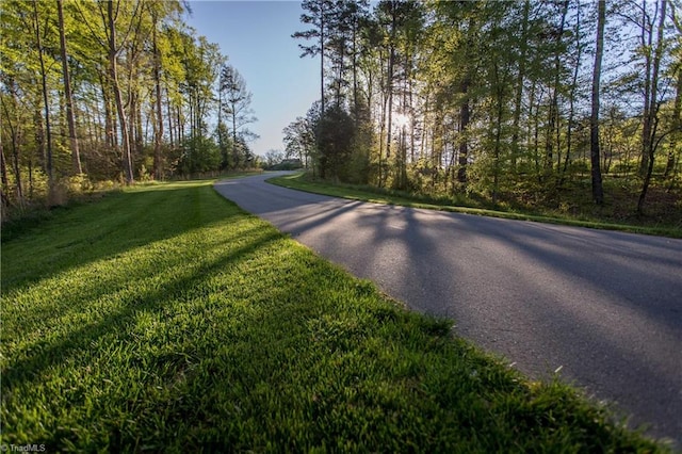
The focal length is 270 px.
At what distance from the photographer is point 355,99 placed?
77.0ft

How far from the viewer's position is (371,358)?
190 centimetres

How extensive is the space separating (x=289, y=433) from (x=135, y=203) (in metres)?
13.1

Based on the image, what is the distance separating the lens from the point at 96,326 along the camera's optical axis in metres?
2.39

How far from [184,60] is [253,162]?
1798cm

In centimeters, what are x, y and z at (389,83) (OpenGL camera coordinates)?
(345, 1020, -1938)

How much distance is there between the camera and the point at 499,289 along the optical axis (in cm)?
307

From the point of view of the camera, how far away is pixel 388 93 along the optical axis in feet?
64.9

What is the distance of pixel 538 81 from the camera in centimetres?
1271

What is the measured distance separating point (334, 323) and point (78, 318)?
95.5 inches

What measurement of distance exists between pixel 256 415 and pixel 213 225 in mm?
5752

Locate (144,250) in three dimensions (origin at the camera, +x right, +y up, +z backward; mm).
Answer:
(-3419, -417, -4734)

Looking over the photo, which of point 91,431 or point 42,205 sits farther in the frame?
point 42,205

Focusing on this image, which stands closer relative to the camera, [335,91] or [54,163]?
[54,163]

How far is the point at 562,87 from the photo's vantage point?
13352 mm

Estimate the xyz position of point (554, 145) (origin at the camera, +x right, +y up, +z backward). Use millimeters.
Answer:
(11564, 4412, -14734)

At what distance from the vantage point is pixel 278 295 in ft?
9.50

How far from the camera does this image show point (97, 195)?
13.0 meters

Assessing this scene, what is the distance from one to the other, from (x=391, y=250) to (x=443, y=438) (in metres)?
3.38

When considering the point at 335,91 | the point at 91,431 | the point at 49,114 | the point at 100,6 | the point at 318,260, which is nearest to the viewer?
the point at 91,431

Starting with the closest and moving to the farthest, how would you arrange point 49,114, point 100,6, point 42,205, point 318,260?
point 318,260, point 42,205, point 49,114, point 100,6

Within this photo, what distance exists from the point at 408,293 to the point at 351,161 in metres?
18.9

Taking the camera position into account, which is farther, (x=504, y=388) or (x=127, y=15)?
(x=127, y=15)
